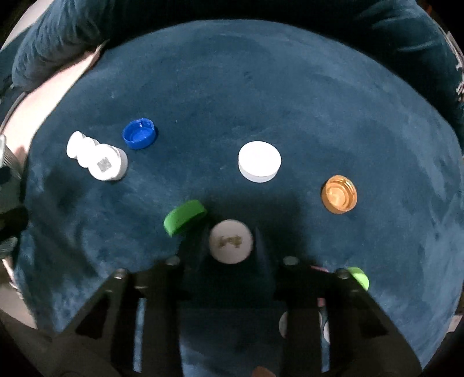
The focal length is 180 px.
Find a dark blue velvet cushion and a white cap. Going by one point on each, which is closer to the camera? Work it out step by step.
Dark blue velvet cushion: pixel (218, 87), depth ≈ 18.5 cm
White cap: pixel (231, 240), depth ≈ 12.3 cm
Comparison: 12.3 < 18.5
Closer to the camera: white cap
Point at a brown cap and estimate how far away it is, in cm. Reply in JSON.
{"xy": [339, 194], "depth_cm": 12.9}
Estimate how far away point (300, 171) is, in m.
0.146
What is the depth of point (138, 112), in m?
0.178
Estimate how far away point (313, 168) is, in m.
0.147
